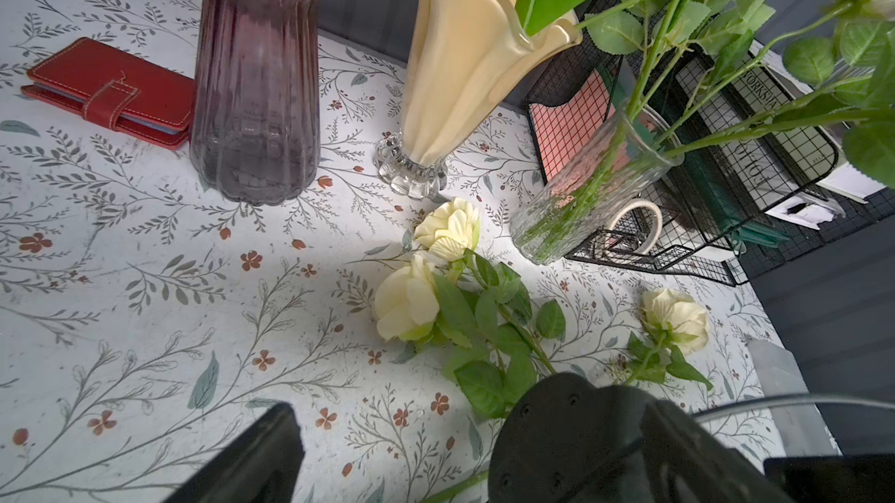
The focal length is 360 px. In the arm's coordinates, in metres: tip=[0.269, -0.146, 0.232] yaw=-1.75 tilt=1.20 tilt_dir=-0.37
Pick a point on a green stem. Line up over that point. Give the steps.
Green stem: pixel (445, 494)
Spot straight below the gripper: (331, 489)
Offset right in the picture ≈ 0.085 m
Offset up in the picture ≈ -0.001 m
Picture right, in the arm's axes = (cos(yaw), sin(yaw)) = (cos(-1.75), sin(-1.75)) = (-0.178, -0.984)
Picture up, in the arm's axes = (-sin(yaw), cos(yaw)) = (0.984, -0.178)
Move = offset right × picture right + offset up × picture up = 0.085 × (-0.178, -0.984) + (-0.001) × (0.984, -0.178) = (-0.016, -0.083) m
New position = tip + move = (0.269, -0.146) + (-0.016, -0.083) = (0.253, -0.229) m
Distance to move = √((-0.016)² + (-0.083)²) = 0.085 m
Lined up already (within 0.02 m)? 0.085 ≥ 0.02, so no
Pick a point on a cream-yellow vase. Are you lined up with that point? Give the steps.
Cream-yellow vase: pixel (474, 56)
Spot straight below the gripper: (331, 489)
Offset right in the picture ≈ 0.018 m
Offset up in the picture ≈ 0.240 m
Picture right, in the arm's axes = (cos(yaw), sin(yaw)) = (cos(-1.75), sin(-1.75)) = (-0.178, -0.984)
Picture up, in the arm's axes = (-sin(yaw), cos(yaw)) = (0.984, -0.178)
Move = offset right × picture right + offset up × picture up = 0.018 × (-0.178, -0.984) + 0.240 × (0.984, -0.178) = (0.233, -0.060) m
New position = tip + move = (0.269, -0.146) + (0.233, -0.060) = (0.502, -0.206) m
Distance to move = √(0.233² + (-0.060)²) = 0.241 m
Lined up (within 0.02 m)? 0.241 ≥ 0.02, so no
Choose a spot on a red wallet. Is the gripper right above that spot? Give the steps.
Red wallet: pixel (126, 93)
Spot straight below the gripper: (331, 489)
Offset right in the picture ≈ -0.230 m
Offset up in the picture ≈ 0.243 m
Picture right, in the arm's axes = (cos(yaw), sin(yaw)) = (cos(-1.75), sin(-1.75)) = (-0.178, -0.984)
Picture up, in the arm's axes = (-sin(yaw), cos(yaw)) = (0.984, -0.178)
Move = offset right × picture right + offset up × picture up = -0.230 × (-0.178, -0.984) + 0.243 × (0.984, -0.178) = (0.280, 0.183) m
New position = tip + move = (0.269, -0.146) + (0.280, 0.183) = (0.549, 0.037) m
Distance to move = √(0.280² + 0.183²) = 0.334 m
Lined up (within 0.02 m)? 0.334 ≥ 0.02, so no
